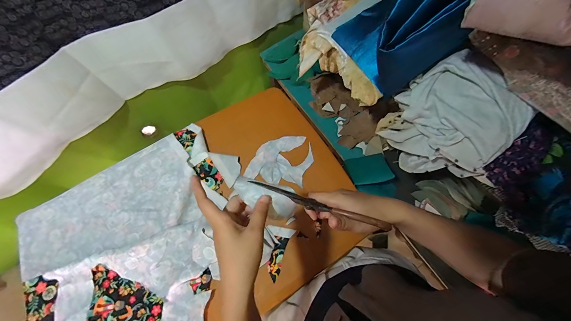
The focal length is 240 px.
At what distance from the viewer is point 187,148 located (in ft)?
2.08

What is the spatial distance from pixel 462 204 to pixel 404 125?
301 millimetres

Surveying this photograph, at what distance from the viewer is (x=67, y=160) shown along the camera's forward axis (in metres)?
0.89

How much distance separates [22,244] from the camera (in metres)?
0.56

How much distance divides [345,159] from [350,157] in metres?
0.01

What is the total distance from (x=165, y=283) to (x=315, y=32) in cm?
62.9

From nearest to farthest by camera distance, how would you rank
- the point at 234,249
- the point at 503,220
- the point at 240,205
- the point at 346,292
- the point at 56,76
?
the point at 234,249
the point at 240,205
the point at 346,292
the point at 503,220
the point at 56,76

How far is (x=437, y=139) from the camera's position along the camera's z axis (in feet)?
1.33

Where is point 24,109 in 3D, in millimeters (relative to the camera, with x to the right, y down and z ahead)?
(-654, -129, 608)

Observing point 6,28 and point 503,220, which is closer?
point 503,220

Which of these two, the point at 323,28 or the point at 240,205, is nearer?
the point at 240,205

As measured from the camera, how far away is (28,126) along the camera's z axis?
0.63 m

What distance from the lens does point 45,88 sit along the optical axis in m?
0.63

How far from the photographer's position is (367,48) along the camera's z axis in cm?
46.4

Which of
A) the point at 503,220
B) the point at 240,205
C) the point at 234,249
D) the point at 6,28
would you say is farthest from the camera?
the point at 6,28

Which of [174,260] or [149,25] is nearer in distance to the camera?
[174,260]

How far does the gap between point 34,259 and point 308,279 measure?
0.62m

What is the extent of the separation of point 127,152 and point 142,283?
631 millimetres

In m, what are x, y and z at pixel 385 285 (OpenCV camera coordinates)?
(0.125, 0.156, 0.303)

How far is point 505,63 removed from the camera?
1.195 ft

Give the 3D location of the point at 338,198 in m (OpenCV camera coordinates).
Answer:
(0.072, 0.052, 0.331)

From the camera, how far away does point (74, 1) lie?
20.04 inches

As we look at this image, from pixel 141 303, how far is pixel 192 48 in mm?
662
